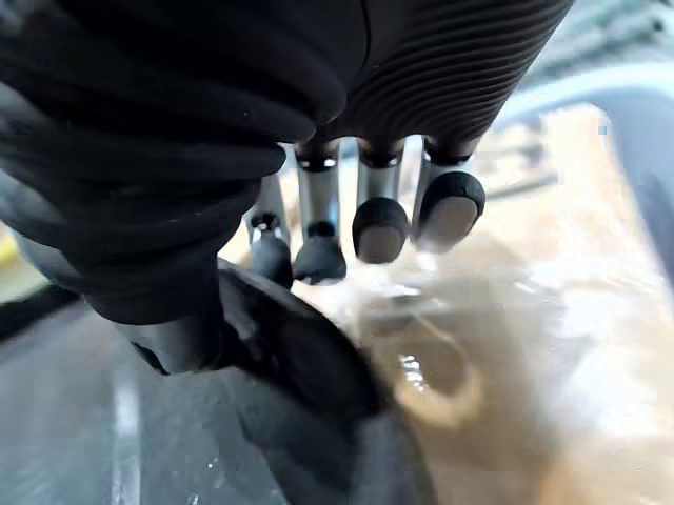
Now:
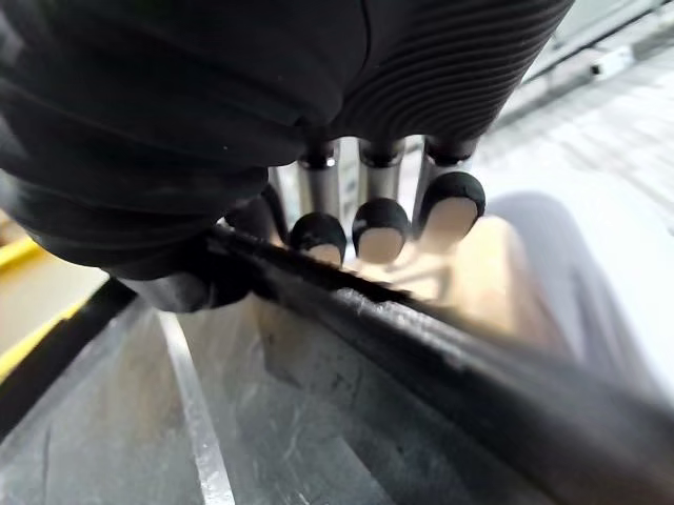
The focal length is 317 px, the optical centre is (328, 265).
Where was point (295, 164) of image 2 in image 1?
on the gripper
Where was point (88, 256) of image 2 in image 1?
on the gripper
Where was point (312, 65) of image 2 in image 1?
on the gripper
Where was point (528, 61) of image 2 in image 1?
on the gripper
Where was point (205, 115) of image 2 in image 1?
on the gripper
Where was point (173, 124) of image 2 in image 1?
on the gripper
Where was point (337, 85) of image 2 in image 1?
on the gripper
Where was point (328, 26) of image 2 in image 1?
on the gripper
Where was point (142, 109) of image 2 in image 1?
on the gripper
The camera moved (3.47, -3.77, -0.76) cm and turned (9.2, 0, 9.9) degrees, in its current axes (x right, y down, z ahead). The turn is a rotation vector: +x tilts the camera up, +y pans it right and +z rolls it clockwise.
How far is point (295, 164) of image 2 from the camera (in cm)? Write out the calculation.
Match in image 1: it moves with the camera, so can't triangulate
Depth: about 10.9 cm
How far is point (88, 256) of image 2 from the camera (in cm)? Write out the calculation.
Match in image 1: it moves with the camera, so can't triangulate
Depth: about 7.5 cm
